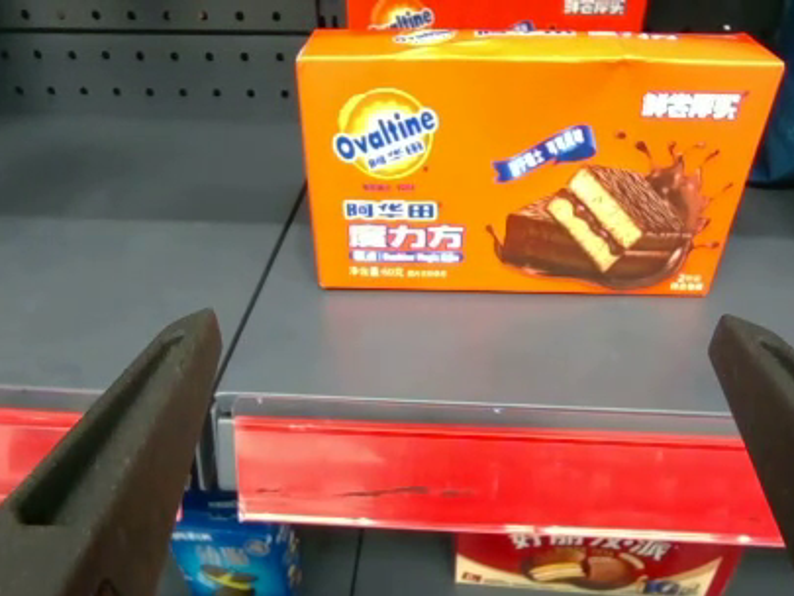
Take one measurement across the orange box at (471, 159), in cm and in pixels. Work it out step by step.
Actual size ≈ 18.2 cm
Endpoints: (306, 156), (749, 166)
Size in pixels = √((749 − 306)² + (166 − 156)²) = 443 px
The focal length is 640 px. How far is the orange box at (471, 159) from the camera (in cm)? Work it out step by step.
Distance = focal length × actual size / size in pixels = 640 × 18.2 / 443 = 26.3 cm
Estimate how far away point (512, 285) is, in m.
0.30
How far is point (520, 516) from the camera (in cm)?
24.7
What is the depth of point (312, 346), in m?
0.27
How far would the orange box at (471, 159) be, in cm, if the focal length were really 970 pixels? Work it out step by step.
Distance = focal length × actual size / size in pixels = 970 × 18.2 / 443 = 39.9 cm
